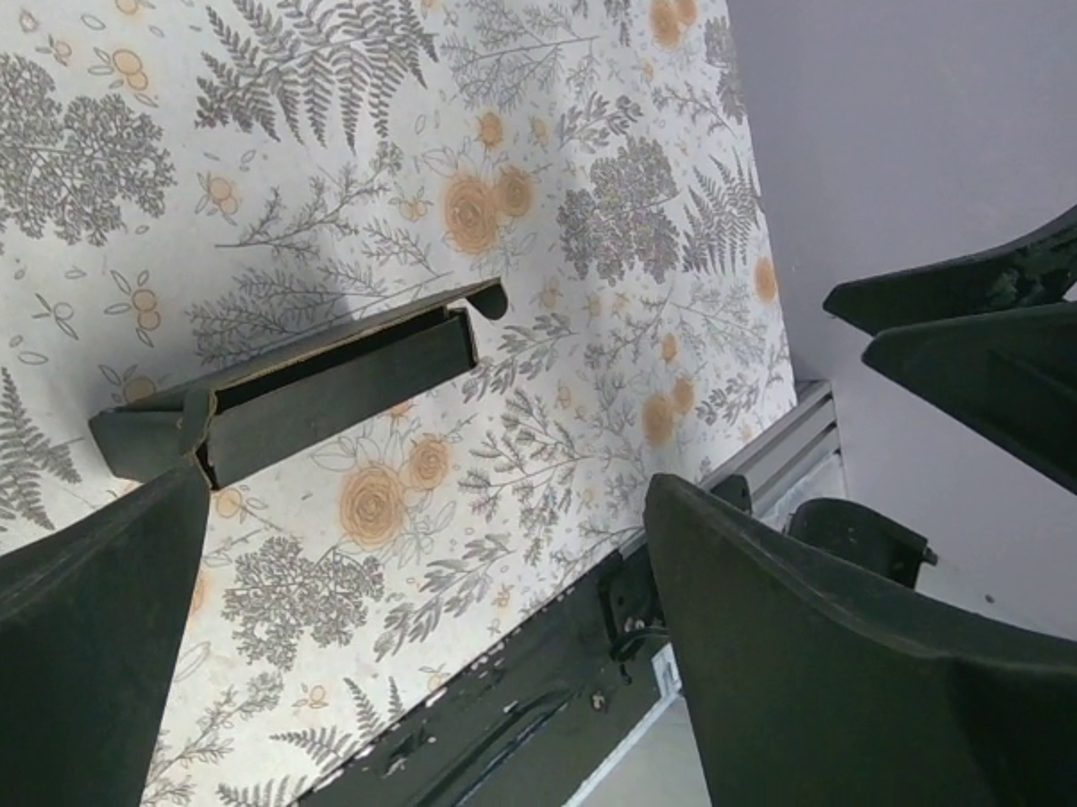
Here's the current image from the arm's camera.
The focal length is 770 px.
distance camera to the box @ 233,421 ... 0.245 m
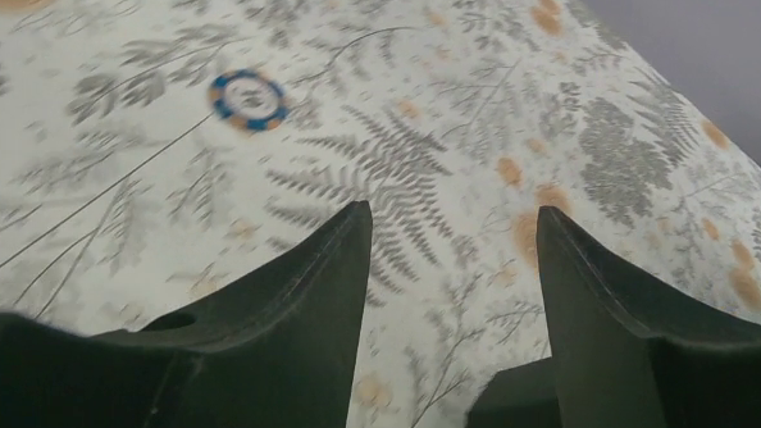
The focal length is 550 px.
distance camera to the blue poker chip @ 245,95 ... 0.290 m
